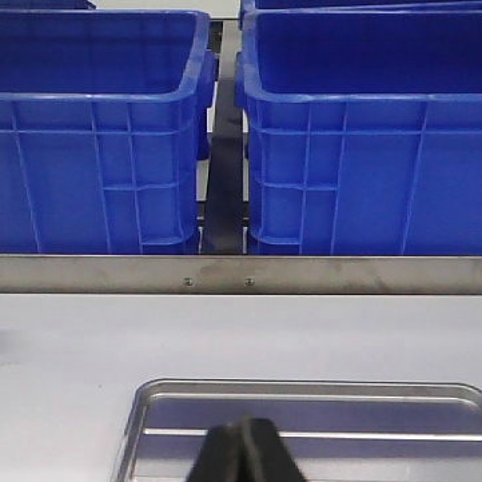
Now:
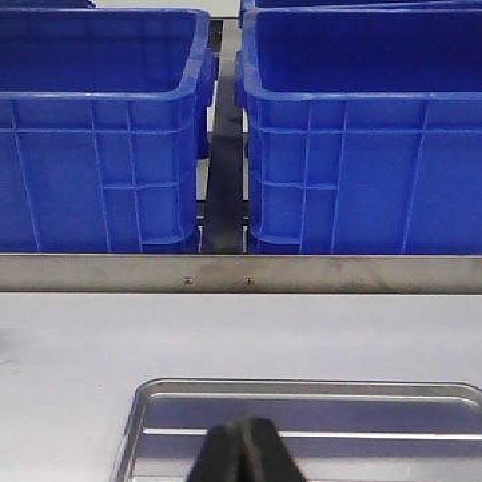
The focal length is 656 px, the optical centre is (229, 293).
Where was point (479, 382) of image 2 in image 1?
[479, 383]
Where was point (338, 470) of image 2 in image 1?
[337, 471]
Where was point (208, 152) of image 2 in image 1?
[209, 153]
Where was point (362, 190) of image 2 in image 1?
[362, 191]
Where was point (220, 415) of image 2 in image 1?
[221, 416]
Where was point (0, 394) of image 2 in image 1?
[1, 395]
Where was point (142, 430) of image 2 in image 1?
[142, 431]
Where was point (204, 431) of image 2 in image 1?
[205, 432]
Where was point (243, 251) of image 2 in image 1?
[243, 252]
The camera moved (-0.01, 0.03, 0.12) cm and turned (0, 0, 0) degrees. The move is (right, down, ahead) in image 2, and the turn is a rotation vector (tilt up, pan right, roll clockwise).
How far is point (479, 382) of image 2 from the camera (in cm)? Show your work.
Same point in image 1: (479, 383)
Lens distortion: small
With the camera's turn undone = (479, 383) rotated by (0, 0, 0) degrees = (479, 383)
Parallax in y = 383 - 382 = 1 px, too small to triangulate
Depth ≈ 46.9 cm
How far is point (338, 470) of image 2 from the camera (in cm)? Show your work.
Same point in image 1: (337, 471)
Lens distortion: small
With the camera's turn undone = (337, 471) rotated by (0, 0, 0) degrees = (337, 471)
Parallax in x = 337 - 338 = -1 px, too small to triangulate
Depth ≈ 38.5 cm
